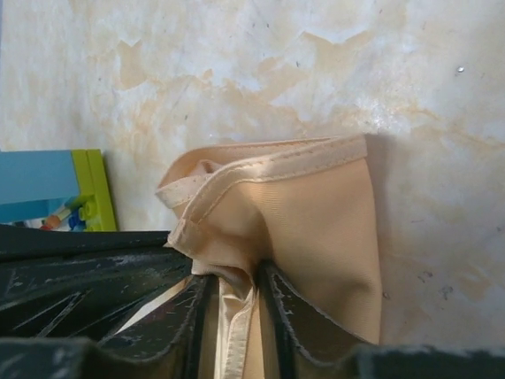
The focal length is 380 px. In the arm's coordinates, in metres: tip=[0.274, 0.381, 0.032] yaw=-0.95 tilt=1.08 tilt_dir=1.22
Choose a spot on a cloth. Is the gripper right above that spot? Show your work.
Cloth: at (271, 199)
Spot straight below the gripper: (239, 267)
Error right in the picture ≈ 0.028 m
Error up in the picture ≈ 0.027 m
Picture right, in the arm's axes = (cos(yaw), sin(yaw)) = (cos(-0.95), sin(-0.95)) = (0.582, -0.813)
Picture up, in the arm's axes = (-sin(yaw), cos(yaw)) = (0.813, 0.582)
Move = error right · picture right + error up · picture up = 0.028 · (0.582, -0.813) + 0.027 · (0.813, 0.582) = (0.038, -0.007) m
Target = tip + move = (0.274, 0.381) + (0.038, -0.007) = (0.312, 0.374) m
Distance to move = √(0.038² + (-0.007)²) = 0.039 m
Lined up (within 0.02 m)? 0.039 ≥ 0.02, so no
